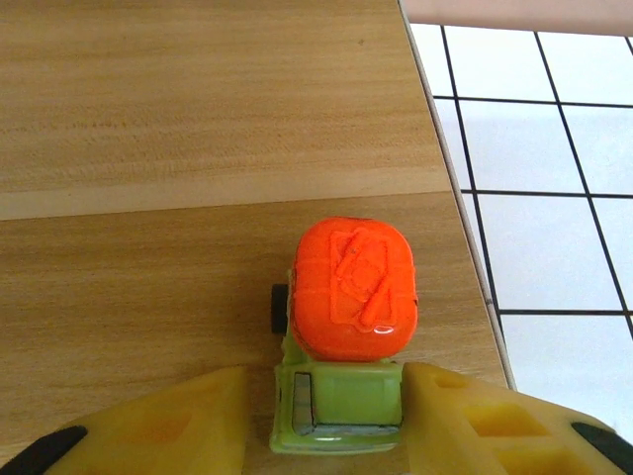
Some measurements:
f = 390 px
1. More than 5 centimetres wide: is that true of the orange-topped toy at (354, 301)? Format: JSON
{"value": false}
